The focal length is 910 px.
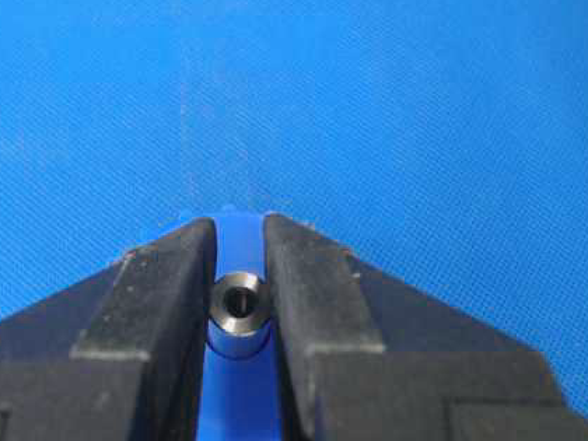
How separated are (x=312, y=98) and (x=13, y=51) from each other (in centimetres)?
8.4

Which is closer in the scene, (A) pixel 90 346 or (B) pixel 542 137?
(A) pixel 90 346

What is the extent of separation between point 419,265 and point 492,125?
49 millimetres

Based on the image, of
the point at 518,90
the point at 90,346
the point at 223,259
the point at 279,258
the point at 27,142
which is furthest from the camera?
the point at 518,90

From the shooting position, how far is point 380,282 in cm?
11.9

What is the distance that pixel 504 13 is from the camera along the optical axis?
0.893 ft

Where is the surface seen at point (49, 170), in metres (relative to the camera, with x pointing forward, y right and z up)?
(0.232, -0.063, 0.013)

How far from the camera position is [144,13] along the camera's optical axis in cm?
25.7

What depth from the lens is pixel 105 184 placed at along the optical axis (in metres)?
0.232

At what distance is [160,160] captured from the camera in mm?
237

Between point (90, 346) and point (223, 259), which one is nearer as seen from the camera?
point (90, 346)

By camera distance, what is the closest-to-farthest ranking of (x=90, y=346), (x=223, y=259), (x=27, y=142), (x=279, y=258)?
(x=90, y=346), (x=279, y=258), (x=223, y=259), (x=27, y=142)

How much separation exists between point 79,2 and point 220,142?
0.060 meters

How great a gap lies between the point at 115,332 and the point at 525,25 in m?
0.206

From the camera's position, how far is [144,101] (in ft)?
0.802

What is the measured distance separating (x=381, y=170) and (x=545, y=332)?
58 millimetres

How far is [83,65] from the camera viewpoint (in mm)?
247

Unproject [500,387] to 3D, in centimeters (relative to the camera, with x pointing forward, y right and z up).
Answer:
(8.6, 1.9, -1.5)

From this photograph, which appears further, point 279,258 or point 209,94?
point 209,94

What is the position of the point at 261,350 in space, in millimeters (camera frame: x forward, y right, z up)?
(170, -6, -24)

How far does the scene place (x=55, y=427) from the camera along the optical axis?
0.257ft

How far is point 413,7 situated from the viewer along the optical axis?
0.269m

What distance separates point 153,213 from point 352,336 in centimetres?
13.8
